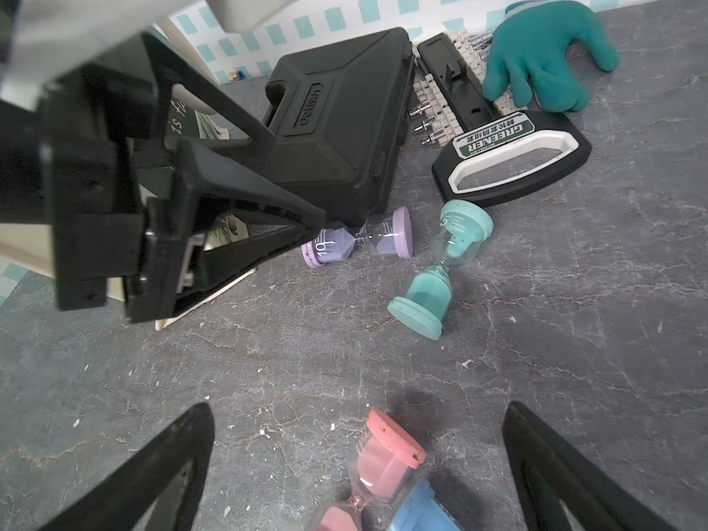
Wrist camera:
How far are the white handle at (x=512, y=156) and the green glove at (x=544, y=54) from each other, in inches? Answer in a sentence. The straight-line distance between the white handle at (x=512, y=156) and the green glove at (x=544, y=54) is 4.9 inches.
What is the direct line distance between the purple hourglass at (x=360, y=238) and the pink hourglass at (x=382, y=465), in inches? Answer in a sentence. The real-world distance between the purple hourglass at (x=360, y=238) and the pink hourglass at (x=382, y=465) is approximately 7.4 inches.
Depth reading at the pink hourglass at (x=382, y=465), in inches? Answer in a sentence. The pink hourglass at (x=382, y=465) appears at a camera distance of 7.4 inches.
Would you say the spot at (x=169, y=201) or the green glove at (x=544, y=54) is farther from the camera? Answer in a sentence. Of the pair the spot at (x=169, y=201) and the green glove at (x=544, y=54), the one farther out is the green glove at (x=544, y=54).
